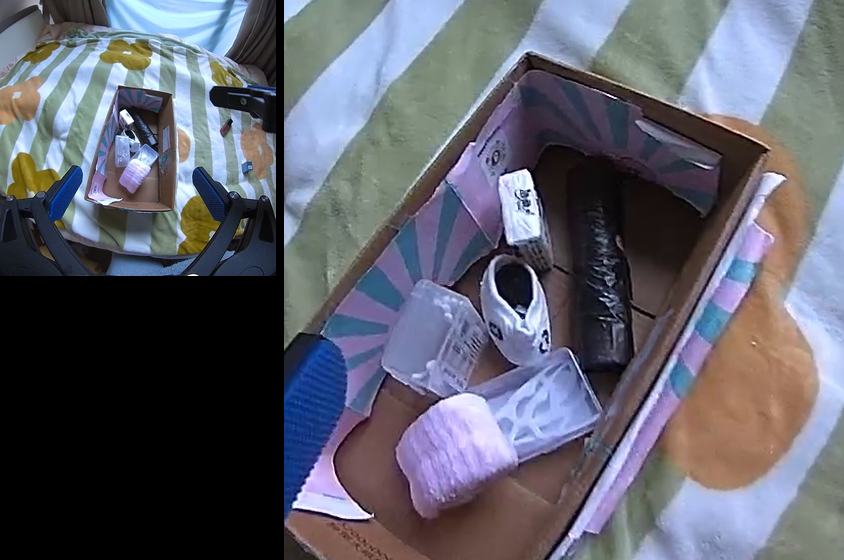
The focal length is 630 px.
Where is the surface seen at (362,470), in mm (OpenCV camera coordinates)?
(-130, 128, 381)

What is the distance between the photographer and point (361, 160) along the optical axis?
0.457 metres

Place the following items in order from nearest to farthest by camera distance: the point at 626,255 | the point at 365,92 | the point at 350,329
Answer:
the point at 350,329 < the point at 626,255 < the point at 365,92

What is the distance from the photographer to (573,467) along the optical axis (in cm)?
35.7

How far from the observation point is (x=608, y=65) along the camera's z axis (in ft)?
1.467

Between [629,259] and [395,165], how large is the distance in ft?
0.615

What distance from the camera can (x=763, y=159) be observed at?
0.323 m

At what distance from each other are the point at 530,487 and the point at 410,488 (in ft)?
0.240

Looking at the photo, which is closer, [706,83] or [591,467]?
[591,467]

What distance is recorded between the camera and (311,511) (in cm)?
31.8

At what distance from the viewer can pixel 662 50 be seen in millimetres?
444

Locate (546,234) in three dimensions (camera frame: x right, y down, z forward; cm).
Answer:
(-1.2, -2.9, 40.4)

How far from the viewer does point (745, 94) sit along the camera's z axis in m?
0.429

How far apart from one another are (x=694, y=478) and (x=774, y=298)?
12.7cm

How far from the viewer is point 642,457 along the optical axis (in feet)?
1.179

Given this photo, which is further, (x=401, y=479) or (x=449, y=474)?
(x=401, y=479)

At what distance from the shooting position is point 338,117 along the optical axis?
47.1cm

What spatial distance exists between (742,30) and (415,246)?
0.294m

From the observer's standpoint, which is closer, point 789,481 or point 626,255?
point 789,481

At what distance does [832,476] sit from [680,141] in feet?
0.751

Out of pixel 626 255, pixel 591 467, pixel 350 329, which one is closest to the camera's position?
pixel 591 467

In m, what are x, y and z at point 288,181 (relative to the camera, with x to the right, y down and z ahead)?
(-0.225, -0.072, 0.470)

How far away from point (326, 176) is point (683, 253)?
0.277m
